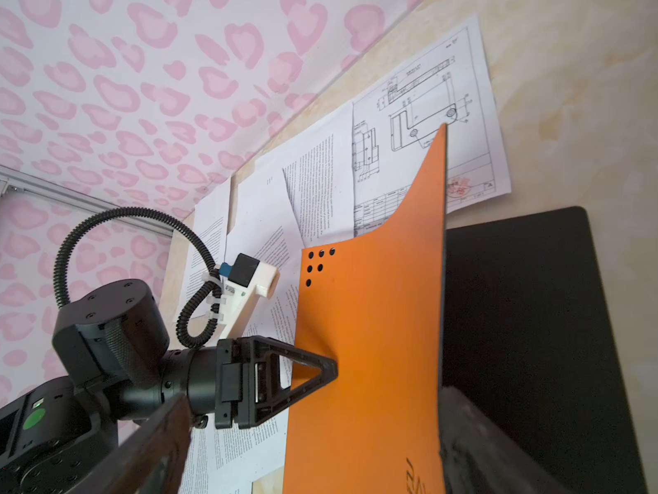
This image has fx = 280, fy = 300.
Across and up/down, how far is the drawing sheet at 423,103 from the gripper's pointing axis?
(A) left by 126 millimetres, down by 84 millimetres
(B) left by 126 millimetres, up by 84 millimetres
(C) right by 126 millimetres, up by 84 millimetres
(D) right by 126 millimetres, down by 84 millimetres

C

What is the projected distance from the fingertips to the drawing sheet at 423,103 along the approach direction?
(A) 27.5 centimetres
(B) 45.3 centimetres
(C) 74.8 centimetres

A

